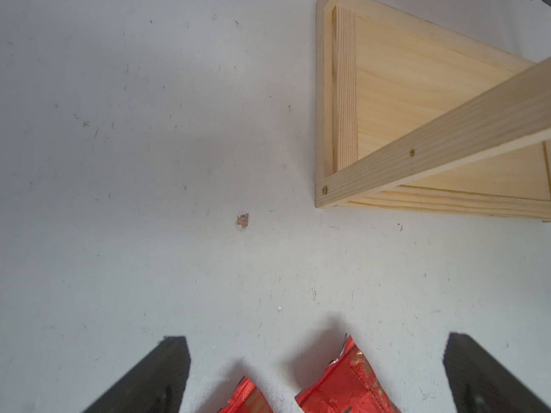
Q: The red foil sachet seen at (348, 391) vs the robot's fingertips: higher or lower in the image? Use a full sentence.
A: In the image, the red foil sachet seen at (348, 391) appears lower than the robot's fingertips.
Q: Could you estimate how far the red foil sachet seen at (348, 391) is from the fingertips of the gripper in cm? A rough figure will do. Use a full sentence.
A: The Euclidean distance from the gripper fingertips to the red foil sachet seen at (348, 391) is 14 centimeters.
